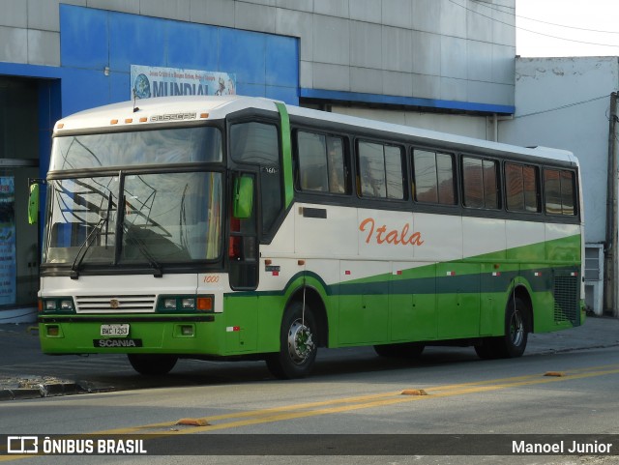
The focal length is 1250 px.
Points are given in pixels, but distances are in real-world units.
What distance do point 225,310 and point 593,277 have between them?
2524cm

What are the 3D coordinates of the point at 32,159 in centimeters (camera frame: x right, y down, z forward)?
(-569, -151, 2572)

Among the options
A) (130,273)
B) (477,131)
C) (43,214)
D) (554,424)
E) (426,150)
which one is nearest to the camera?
(554,424)

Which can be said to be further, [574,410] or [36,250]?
[36,250]

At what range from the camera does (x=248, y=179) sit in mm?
15148

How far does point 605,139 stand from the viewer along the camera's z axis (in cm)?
3850

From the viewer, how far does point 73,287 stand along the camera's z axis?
1548 cm

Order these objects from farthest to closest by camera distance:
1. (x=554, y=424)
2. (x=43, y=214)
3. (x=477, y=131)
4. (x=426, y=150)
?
1. (x=477, y=131)
2. (x=43, y=214)
3. (x=426, y=150)
4. (x=554, y=424)

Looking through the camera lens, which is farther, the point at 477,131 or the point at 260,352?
the point at 477,131

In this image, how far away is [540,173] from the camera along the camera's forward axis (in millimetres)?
23359

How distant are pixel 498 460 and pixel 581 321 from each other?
15.9m

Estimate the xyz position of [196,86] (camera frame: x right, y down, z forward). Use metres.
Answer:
(-2.48, -3.21, 27.53)

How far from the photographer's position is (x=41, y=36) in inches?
966

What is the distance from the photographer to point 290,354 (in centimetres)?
1612

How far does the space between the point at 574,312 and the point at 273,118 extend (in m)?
10.5

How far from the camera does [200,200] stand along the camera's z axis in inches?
590

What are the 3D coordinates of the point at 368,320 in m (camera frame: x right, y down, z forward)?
(0.85, 1.26, 17.98)

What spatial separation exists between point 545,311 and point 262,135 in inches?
378

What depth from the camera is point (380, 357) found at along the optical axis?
2278 cm

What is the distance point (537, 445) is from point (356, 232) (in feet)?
26.5

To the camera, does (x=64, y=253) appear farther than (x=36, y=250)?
No

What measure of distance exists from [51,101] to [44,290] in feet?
33.0

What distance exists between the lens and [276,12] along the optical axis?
30.1 metres
